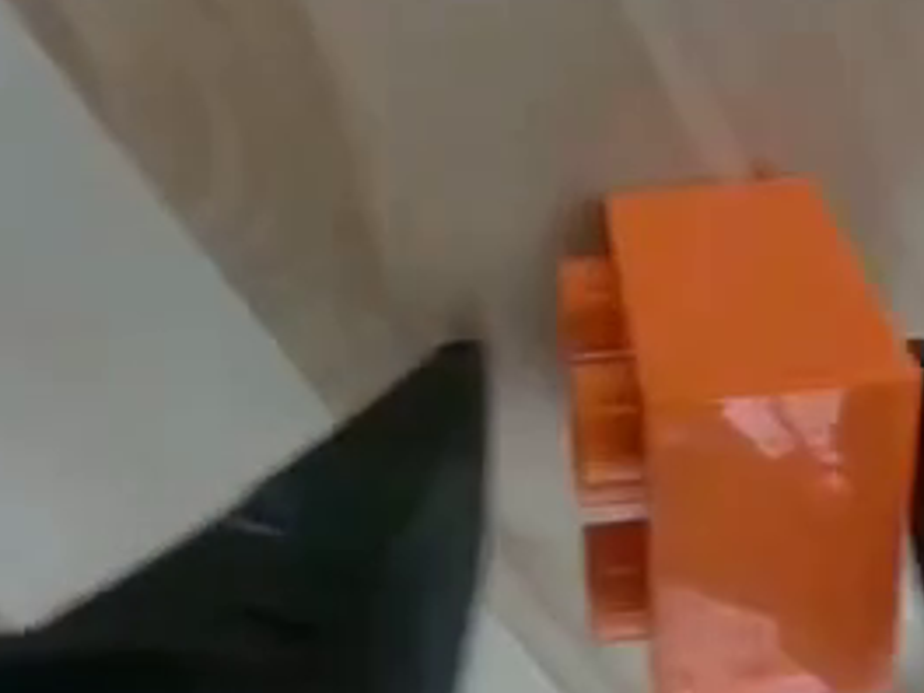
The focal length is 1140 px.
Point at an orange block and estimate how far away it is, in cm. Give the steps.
Location: (764, 358)
Endpoints: (580, 463), (914, 427)
Size in pixels = √((914 − 580)² + (463 − 427)²) = 336 px
True size ≈ 2.4 cm
Distance = focal length × true size ÷ size in pixels = 1140 × 2.4 ÷ 336 = 8.1 cm
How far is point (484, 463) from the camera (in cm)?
9.8
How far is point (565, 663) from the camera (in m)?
0.133
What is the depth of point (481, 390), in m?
0.098
